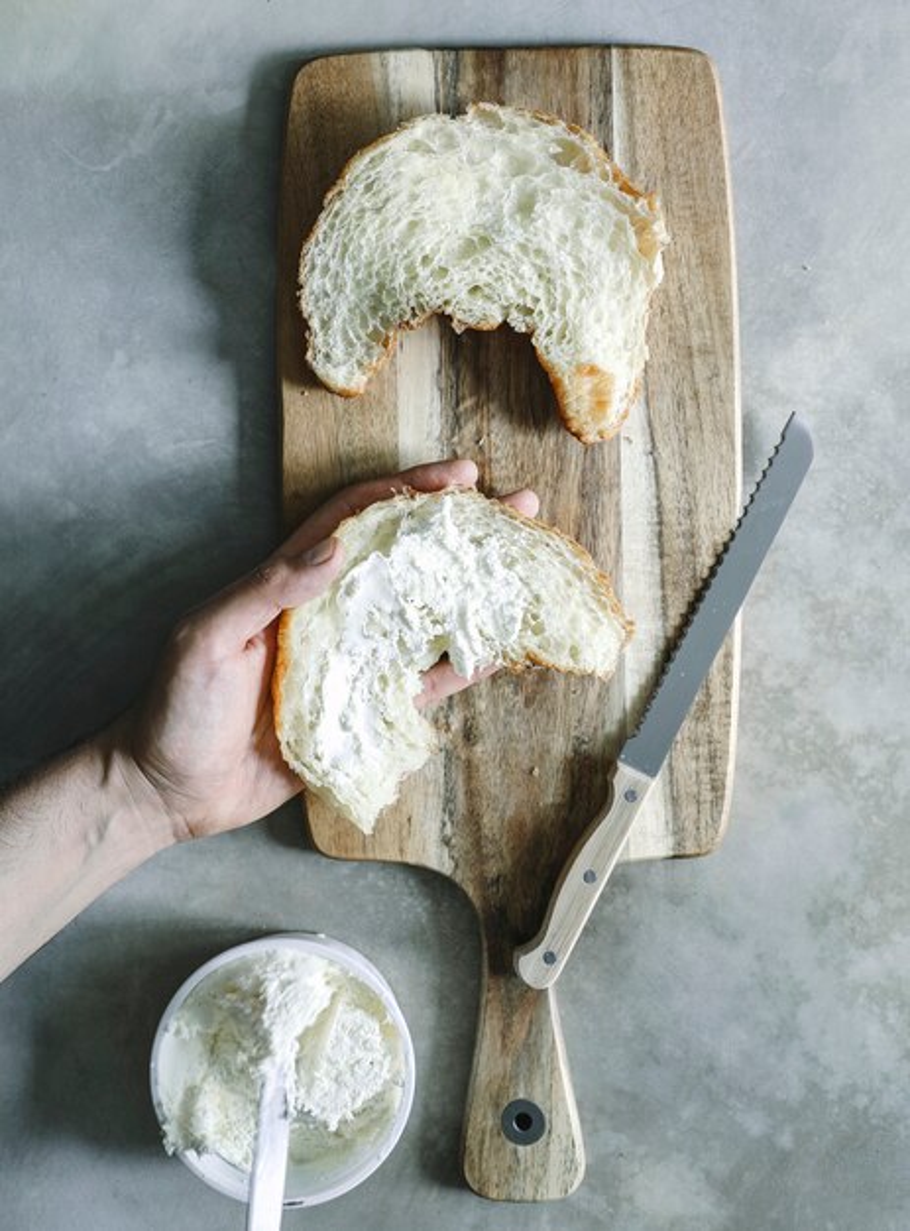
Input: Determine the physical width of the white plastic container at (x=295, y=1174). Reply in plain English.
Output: Looks like 103 millimetres.
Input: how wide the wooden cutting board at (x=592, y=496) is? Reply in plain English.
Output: Looks like 170 millimetres.
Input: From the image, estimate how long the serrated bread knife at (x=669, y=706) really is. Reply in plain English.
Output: Roughly 240 millimetres.
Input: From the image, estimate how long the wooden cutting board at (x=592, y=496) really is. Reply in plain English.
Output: It measures roughly 448 millimetres.
